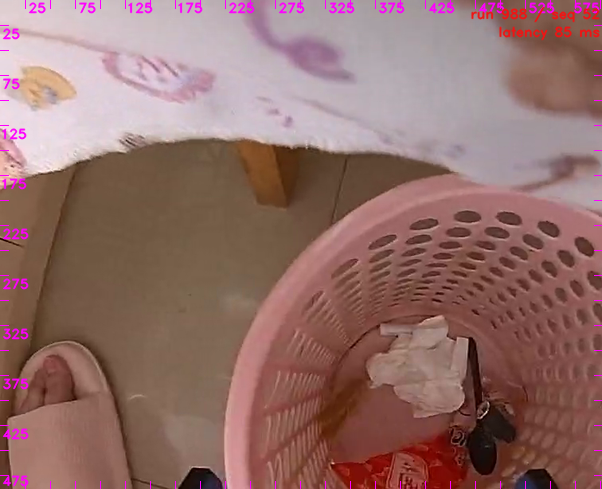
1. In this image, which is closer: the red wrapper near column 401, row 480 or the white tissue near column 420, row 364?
Checking the red wrapper near column 401, row 480 against the white tissue near column 420, row 364, the one with less depth is the red wrapper.
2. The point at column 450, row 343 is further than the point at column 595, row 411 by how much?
The camera's distance to the point at column 450, row 343 is greater than its distance to the point at column 595, row 411 by 0.11 m.
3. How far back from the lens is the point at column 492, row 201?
The point at column 492, row 201 appears at a camera distance of 0.21 m.
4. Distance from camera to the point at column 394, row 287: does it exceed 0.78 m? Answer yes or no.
No.
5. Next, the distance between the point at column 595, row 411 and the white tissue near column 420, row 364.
distance from the point at column 595, row 411 to the white tissue near column 420, row 364 is roughly 0.15 m
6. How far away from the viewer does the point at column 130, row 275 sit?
From where the picture was taken, the point at column 130, row 275 is about 0.42 m away.
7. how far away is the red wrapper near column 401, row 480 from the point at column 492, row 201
A string stretched from the point at column 492, row 201 to the red wrapper near column 401, row 480 would measure 0.23 m.
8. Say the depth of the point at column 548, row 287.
The point at column 548, row 287 appears at a camera distance of 0.27 m.
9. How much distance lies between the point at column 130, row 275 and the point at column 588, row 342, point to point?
The distance of the point at column 130, row 275 from the point at column 588, row 342 is about 0.37 m.
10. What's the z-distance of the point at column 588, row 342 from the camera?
From the lens, the point at column 588, row 342 is about 0.27 m away.
